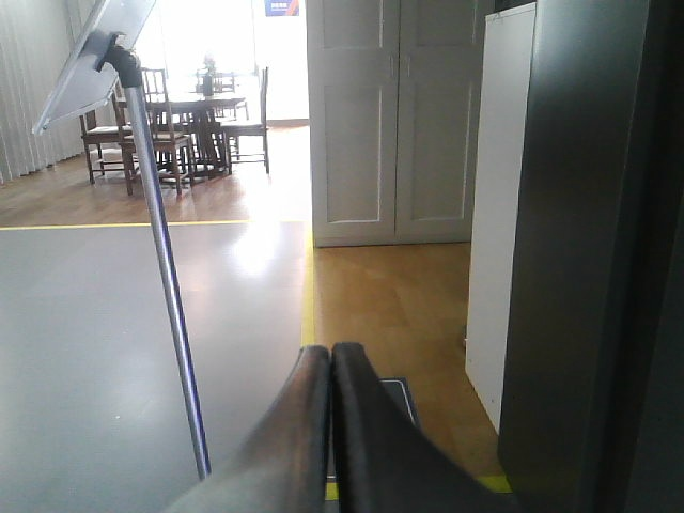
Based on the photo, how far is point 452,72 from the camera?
8.356 feet

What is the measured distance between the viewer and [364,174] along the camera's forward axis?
2741 millimetres

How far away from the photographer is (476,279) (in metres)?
1.49

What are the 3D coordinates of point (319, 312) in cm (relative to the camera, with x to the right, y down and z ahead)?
(-3.4, 32.9, 217.0)

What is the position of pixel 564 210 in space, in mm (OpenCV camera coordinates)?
(398, -38, 890)

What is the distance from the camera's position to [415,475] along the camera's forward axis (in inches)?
2.70

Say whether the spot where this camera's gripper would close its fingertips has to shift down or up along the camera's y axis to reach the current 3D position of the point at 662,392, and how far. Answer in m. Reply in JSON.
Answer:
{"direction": "down", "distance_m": 0.169}

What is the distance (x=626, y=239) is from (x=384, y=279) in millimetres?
1735

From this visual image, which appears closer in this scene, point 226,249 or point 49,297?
point 49,297

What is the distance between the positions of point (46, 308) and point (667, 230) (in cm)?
233.2

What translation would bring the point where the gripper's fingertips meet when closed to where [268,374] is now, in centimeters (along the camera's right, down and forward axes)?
(-19.6, 44.6, 165.3)

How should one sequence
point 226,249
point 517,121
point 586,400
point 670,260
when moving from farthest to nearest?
point 226,249 → point 517,121 → point 586,400 → point 670,260

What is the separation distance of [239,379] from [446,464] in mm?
1760

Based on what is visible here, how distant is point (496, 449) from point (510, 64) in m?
0.97

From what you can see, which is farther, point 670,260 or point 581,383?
point 581,383

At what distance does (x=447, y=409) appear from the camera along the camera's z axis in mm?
1577

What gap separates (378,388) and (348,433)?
0.01m

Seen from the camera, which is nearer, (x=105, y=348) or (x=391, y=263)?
(x=105, y=348)

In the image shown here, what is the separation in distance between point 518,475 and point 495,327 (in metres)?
0.37

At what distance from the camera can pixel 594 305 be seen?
31.81 inches

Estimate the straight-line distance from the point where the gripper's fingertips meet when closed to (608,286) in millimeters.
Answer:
768

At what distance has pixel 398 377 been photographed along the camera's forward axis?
173.7 centimetres

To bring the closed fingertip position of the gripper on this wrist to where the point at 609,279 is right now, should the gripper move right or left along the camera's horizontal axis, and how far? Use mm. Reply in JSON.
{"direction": "right", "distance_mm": 407}

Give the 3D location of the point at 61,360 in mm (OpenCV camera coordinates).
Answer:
(-936, 452, 1881)

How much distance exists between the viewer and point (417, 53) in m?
2.51

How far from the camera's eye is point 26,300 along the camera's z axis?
2379mm

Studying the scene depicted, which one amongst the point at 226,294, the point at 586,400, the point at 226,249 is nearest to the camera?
the point at 586,400
